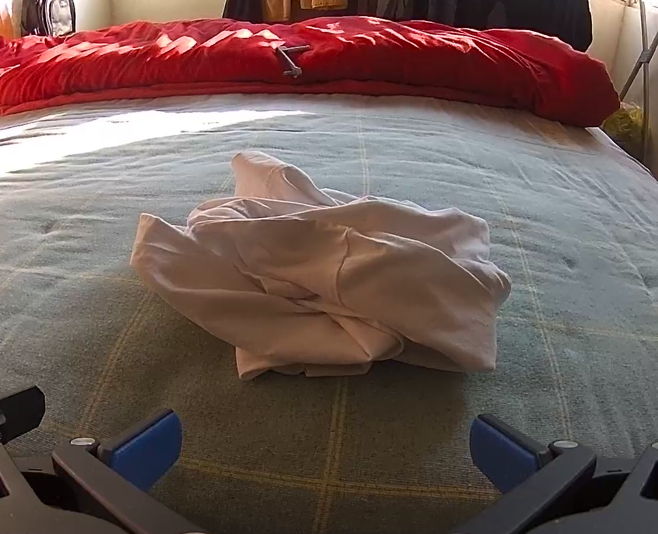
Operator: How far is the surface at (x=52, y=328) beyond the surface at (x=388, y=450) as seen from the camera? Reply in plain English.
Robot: Depth difference is 55 millimeters.
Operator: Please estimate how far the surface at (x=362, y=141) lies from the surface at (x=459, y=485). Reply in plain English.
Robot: Just about 520 millimeters.
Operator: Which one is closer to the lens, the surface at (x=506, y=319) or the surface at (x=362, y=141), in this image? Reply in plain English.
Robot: I'd say the surface at (x=506, y=319).
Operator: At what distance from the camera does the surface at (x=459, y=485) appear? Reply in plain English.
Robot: Close to 230 millimeters.
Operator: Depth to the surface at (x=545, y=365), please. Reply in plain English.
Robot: The camera is 302 millimeters from the surface at (x=545, y=365).
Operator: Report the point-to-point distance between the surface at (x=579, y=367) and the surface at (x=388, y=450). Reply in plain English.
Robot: Close to 172 millimeters.
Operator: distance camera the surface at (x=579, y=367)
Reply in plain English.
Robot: Looks like 302 millimeters.
